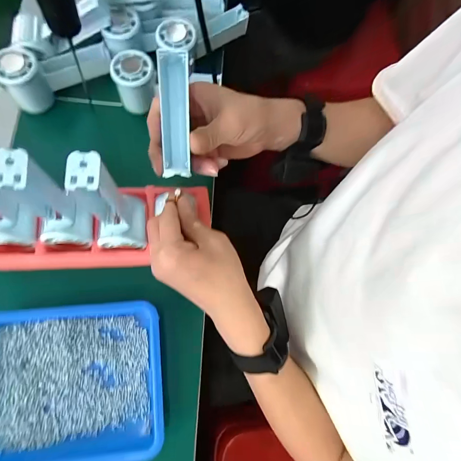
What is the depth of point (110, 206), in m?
0.242
